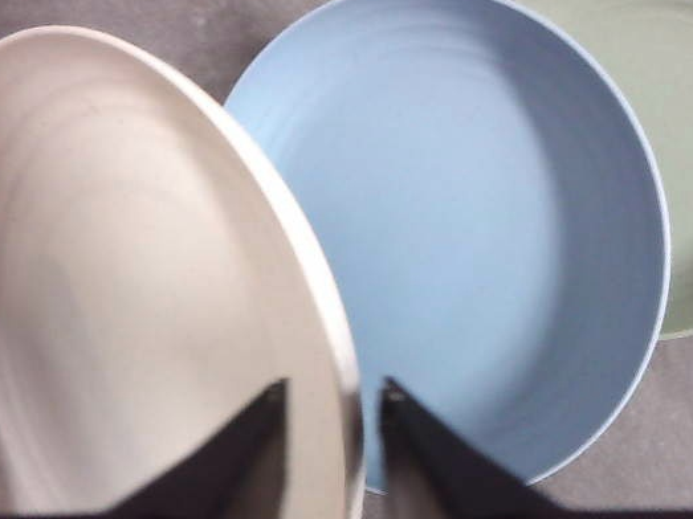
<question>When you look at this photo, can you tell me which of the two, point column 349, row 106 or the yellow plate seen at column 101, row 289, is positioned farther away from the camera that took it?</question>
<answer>point column 349, row 106</answer>
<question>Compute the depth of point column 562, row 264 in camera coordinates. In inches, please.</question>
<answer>approx. 8.9 in</answer>
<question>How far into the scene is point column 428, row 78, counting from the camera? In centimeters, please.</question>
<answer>approx. 24.8 cm</answer>
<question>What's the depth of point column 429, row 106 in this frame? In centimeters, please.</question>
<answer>approx. 25.1 cm</answer>
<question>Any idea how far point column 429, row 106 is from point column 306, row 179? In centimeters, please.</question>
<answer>approx. 6.7 cm</answer>
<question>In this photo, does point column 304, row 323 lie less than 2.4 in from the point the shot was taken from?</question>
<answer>no</answer>
